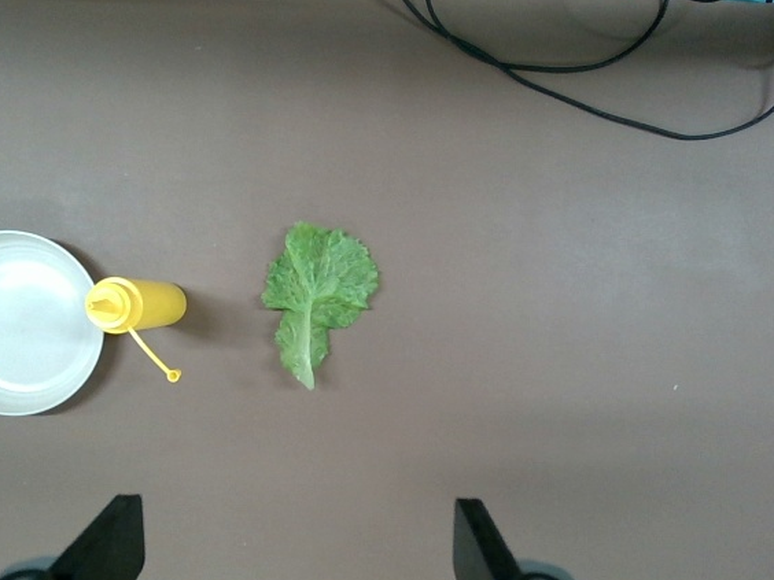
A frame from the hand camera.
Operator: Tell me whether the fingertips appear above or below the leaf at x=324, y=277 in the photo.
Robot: Below.
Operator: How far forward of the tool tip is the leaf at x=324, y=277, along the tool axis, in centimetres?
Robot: 41.3 centimetres forward.
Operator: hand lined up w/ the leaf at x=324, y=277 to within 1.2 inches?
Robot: no
